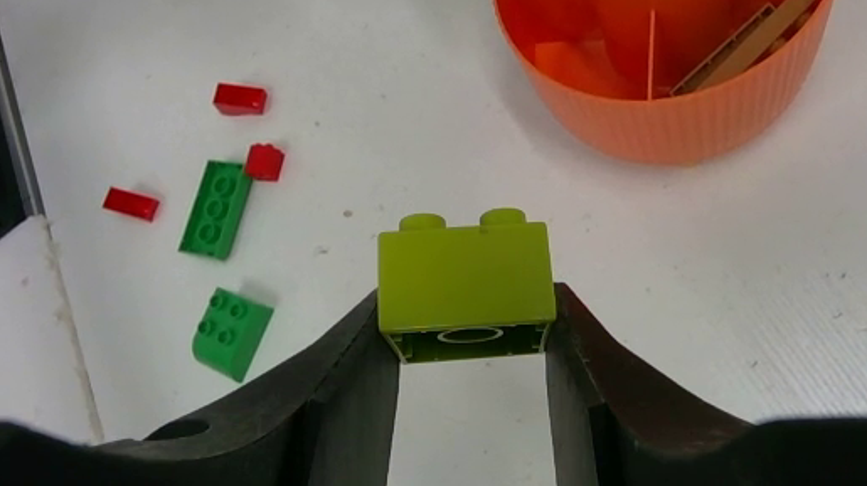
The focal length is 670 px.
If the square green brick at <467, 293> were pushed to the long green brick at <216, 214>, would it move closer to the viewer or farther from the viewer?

farther

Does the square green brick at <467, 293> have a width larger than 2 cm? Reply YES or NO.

YES.

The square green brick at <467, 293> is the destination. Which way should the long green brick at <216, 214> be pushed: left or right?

right

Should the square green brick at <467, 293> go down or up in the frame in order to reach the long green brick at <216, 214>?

up

